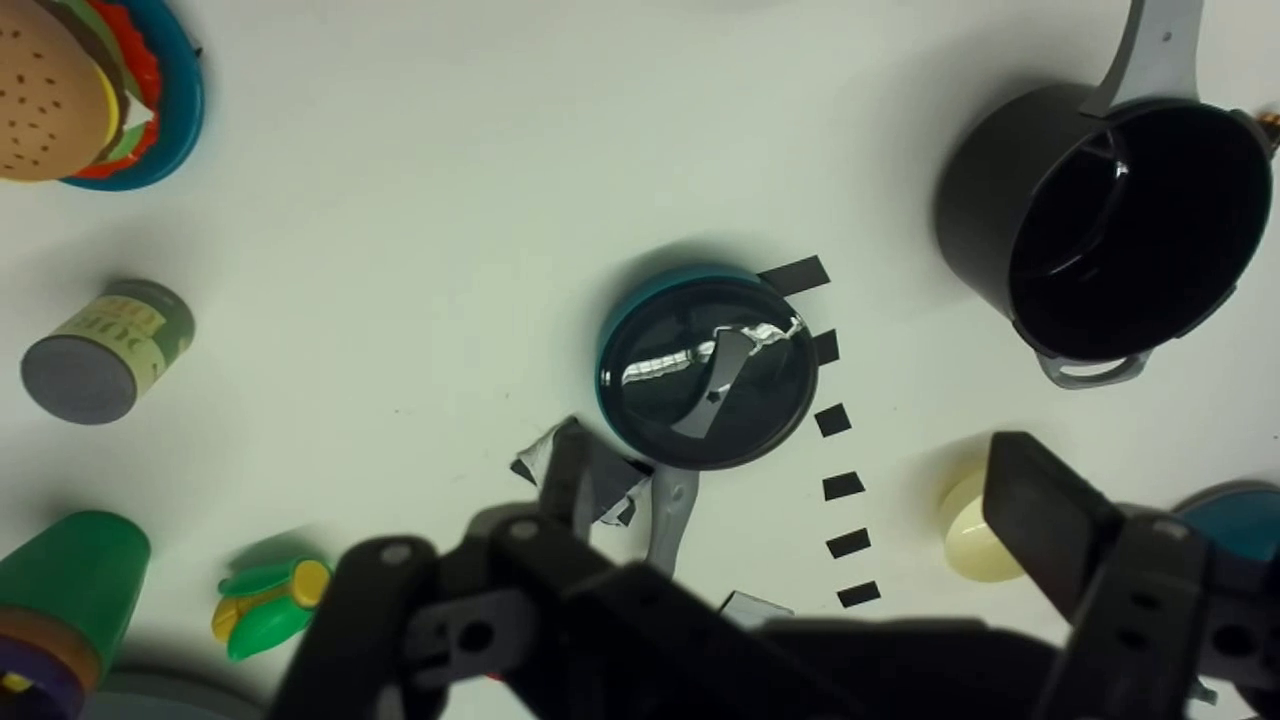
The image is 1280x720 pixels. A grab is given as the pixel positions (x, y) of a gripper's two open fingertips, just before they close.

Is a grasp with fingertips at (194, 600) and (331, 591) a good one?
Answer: No

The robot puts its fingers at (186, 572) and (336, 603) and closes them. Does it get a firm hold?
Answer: No

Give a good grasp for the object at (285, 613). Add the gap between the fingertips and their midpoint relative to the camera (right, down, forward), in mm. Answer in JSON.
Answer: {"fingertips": [[248, 553], [300, 619]], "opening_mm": 58, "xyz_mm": [-217, 133, 433]}

